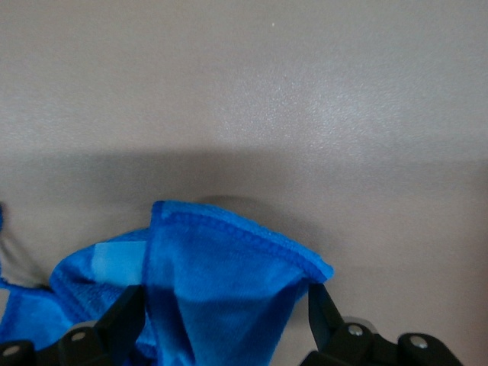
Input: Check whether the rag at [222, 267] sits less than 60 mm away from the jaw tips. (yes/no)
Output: yes
